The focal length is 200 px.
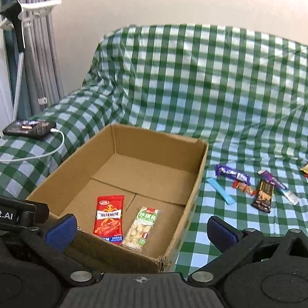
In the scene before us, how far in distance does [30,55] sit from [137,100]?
55.1 centimetres

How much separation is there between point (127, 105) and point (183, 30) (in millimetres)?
385

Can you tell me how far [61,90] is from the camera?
1143 millimetres

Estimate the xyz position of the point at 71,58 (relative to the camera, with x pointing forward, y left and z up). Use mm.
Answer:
(1029, 462, 561)

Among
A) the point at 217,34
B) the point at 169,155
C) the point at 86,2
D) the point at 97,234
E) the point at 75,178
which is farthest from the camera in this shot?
the point at 86,2

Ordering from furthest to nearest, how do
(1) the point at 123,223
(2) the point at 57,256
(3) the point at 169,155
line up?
1. (3) the point at 169,155
2. (1) the point at 123,223
3. (2) the point at 57,256

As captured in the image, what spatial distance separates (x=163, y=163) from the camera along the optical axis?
0.587 m

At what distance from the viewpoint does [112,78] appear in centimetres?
83.7

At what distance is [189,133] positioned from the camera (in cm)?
76.8

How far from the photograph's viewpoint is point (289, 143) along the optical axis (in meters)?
0.689

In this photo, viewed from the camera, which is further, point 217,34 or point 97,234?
point 217,34

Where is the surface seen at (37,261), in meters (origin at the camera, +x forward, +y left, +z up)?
(0.062, 0.045, -0.041)

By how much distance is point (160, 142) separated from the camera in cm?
55.5

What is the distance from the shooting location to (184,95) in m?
0.783

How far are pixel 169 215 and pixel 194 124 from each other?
450 mm

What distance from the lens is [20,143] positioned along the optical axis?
44.1 cm

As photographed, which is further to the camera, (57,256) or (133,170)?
(133,170)

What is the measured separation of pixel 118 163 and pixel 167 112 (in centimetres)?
33.8

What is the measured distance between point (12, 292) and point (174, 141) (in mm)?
512

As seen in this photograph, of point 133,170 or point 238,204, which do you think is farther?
point 133,170

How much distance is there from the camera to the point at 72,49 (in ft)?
3.269

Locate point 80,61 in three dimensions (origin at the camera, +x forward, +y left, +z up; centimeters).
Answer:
(103.2, 40.7, 52.9)

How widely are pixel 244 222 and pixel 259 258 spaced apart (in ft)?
1.385
